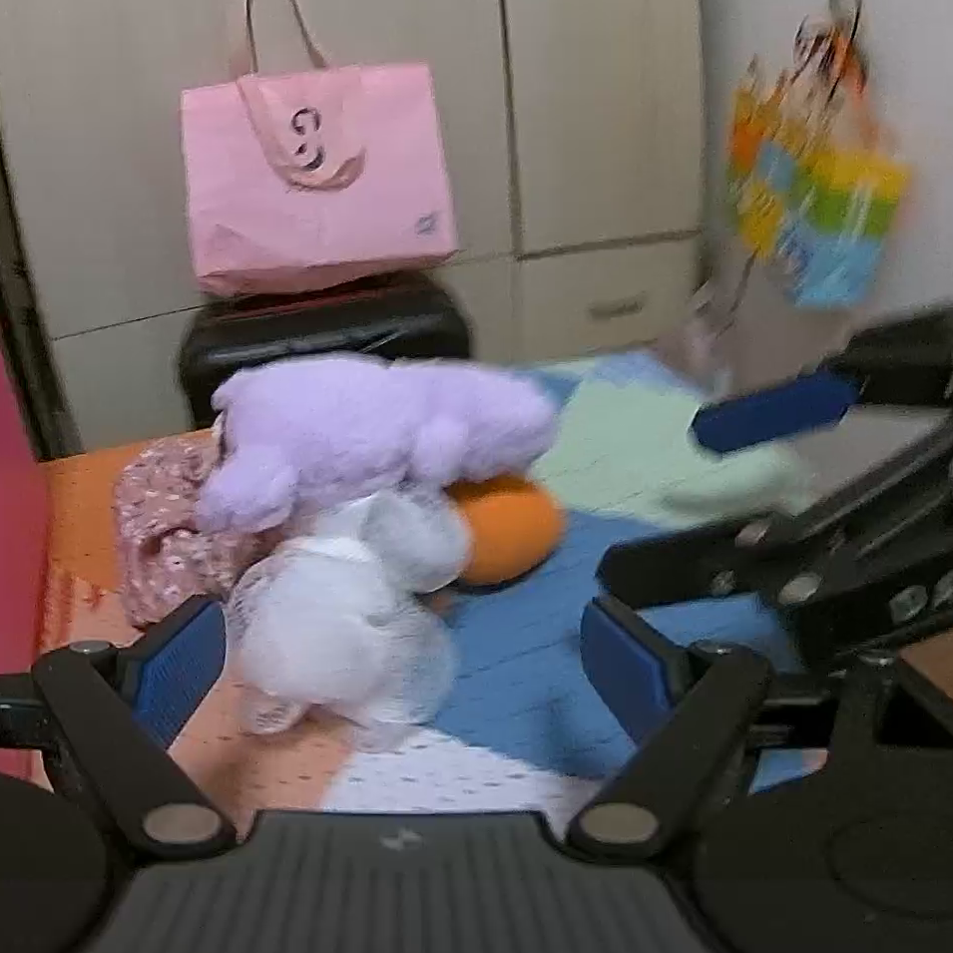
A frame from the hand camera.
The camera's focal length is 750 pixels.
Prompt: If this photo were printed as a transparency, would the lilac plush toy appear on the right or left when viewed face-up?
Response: left

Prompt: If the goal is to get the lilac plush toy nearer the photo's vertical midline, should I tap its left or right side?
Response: left

